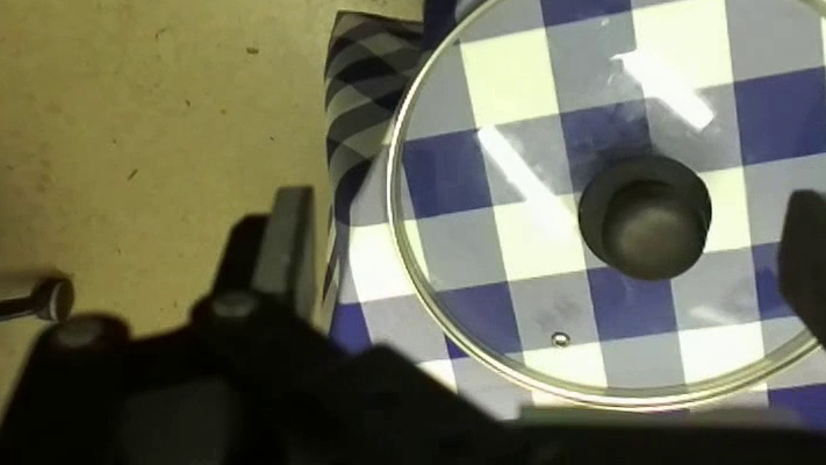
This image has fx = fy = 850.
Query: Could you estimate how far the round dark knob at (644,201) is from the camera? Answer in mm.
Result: 376 mm.
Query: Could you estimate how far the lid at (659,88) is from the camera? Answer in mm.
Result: 411 mm.
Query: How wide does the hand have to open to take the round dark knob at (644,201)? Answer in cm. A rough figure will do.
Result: 6 cm.
